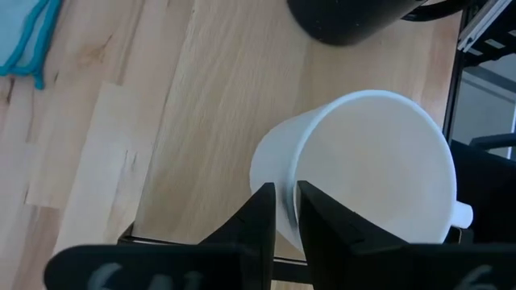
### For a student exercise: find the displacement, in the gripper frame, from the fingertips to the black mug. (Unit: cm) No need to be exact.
4 cm to the right / 8 cm up / 10 cm forward

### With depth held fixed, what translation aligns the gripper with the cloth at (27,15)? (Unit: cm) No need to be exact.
25 cm to the left / 9 cm up

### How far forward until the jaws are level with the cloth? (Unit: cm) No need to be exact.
about 19 cm

